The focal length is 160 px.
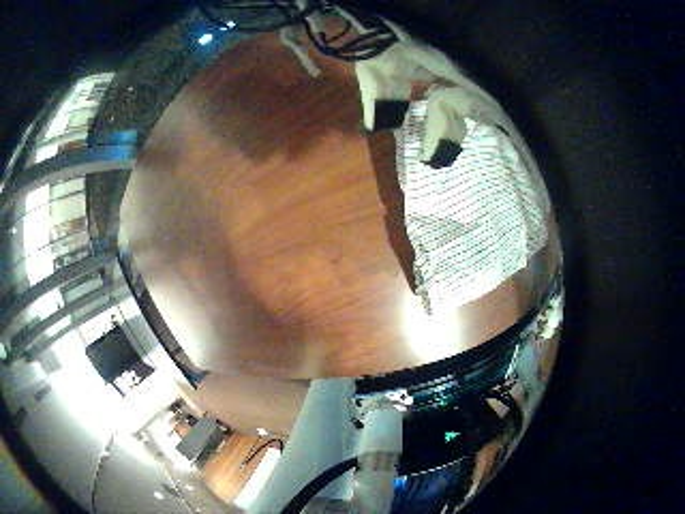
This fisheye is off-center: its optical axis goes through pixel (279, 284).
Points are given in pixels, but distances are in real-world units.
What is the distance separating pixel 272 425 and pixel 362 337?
322.2cm

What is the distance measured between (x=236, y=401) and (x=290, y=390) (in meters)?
1.482

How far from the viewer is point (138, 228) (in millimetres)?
329

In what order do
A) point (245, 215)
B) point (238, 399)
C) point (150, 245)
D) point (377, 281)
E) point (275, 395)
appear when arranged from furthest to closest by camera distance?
point (238, 399)
point (275, 395)
point (150, 245)
point (245, 215)
point (377, 281)

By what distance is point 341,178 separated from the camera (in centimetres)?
13.4

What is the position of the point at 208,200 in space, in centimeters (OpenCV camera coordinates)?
(-10.3, -12.5, 20.7)

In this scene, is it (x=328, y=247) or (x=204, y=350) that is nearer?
(x=328, y=247)

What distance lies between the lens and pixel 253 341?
282mm

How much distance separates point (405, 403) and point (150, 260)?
708 millimetres

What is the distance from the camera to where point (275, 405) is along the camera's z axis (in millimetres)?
1887

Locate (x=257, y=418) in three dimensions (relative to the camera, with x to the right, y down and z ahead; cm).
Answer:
(-38.1, 246.3, 239.2)

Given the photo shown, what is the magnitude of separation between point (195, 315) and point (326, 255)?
1.017 ft

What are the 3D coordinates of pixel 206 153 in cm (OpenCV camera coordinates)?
(-10.4, -19.2, 17.7)

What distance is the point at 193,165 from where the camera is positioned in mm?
194

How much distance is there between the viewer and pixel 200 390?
3.113 m

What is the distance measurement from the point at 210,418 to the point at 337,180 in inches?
234.15

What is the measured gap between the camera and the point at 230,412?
9.441 ft

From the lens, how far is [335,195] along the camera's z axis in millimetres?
144

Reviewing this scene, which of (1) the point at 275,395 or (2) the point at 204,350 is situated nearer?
(2) the point at 204,350

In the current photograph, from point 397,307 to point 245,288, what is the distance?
205 millimetres

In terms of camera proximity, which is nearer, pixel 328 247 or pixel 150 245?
pixel 328 247

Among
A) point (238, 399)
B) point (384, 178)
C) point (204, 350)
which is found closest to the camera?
point (384, 178)

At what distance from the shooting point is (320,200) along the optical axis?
152 mm
